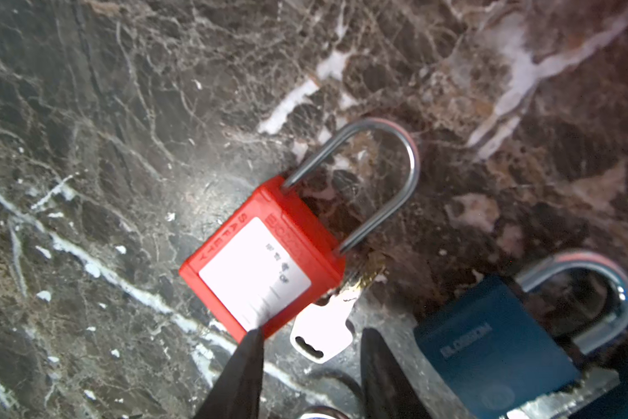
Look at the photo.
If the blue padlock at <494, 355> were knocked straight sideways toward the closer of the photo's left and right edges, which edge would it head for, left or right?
Right.
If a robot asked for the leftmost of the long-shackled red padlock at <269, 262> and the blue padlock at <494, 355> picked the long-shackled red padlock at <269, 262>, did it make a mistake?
No.
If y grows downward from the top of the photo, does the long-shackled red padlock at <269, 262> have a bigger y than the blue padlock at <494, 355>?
No.
